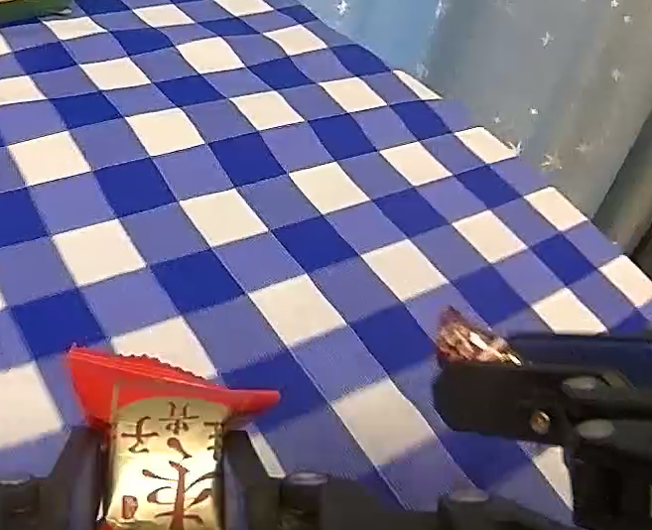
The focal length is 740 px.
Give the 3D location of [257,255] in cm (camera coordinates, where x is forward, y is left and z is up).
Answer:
(29.2, 2.7, 0.4)

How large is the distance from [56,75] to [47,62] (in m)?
0.01

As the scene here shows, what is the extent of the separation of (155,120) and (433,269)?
0.14 meters

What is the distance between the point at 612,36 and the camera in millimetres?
957

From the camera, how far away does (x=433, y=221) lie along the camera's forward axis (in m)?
0.34

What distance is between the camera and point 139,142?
0.32 meters

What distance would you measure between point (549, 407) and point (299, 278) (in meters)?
0.14

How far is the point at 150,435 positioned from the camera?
0.459ft

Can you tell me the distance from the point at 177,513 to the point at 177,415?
0.072ft

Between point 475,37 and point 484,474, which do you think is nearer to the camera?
point 484,474

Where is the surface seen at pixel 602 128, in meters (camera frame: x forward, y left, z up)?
(1.066, -0.431, 0.203)

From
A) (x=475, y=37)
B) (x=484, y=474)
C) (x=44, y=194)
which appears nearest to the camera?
(x=484, y=474)

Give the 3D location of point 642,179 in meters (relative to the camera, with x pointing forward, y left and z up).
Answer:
(1.209, -0.562, 0.145)

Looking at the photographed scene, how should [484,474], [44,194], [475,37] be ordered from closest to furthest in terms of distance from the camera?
1. [484,474]
2. [44,194]
3. [475,37]

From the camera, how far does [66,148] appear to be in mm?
304

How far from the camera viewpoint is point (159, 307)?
25.9cm

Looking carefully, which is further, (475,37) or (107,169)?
(475,37)

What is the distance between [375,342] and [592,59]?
85.6 cm

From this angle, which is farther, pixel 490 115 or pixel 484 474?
pixel 490 115

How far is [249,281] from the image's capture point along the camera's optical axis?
28.0 centimetres

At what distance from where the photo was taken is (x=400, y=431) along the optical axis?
0.822 feet

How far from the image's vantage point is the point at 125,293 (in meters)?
0.26

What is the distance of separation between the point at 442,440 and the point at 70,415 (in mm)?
126
